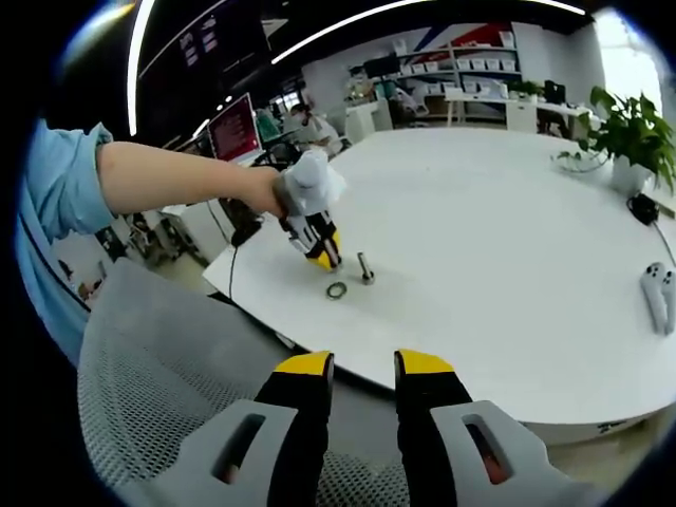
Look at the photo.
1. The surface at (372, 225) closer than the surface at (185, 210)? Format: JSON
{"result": true}
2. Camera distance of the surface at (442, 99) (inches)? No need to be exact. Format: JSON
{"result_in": 136}
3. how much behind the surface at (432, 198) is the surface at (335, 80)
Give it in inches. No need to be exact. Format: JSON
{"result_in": 128}
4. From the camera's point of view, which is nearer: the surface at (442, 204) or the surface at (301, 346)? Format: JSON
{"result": "surface at (301, 346)"}
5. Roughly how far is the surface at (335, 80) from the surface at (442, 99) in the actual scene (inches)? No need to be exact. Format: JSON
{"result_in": 89}
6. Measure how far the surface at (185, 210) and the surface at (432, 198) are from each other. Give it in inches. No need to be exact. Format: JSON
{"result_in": 92}
